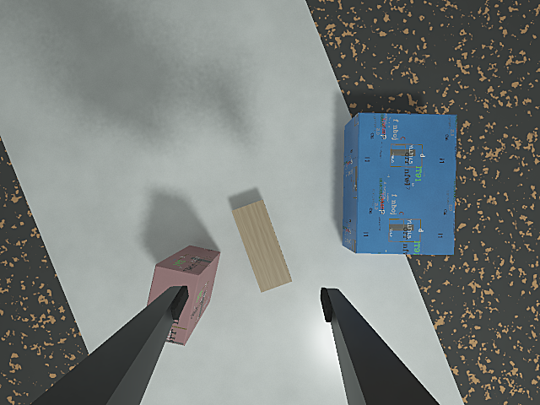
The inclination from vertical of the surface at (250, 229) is 90°.
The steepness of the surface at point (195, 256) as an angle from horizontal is 90°.
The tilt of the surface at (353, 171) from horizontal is 89°.
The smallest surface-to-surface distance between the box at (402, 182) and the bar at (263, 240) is 6 cm.
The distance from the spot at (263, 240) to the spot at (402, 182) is 13 cm.
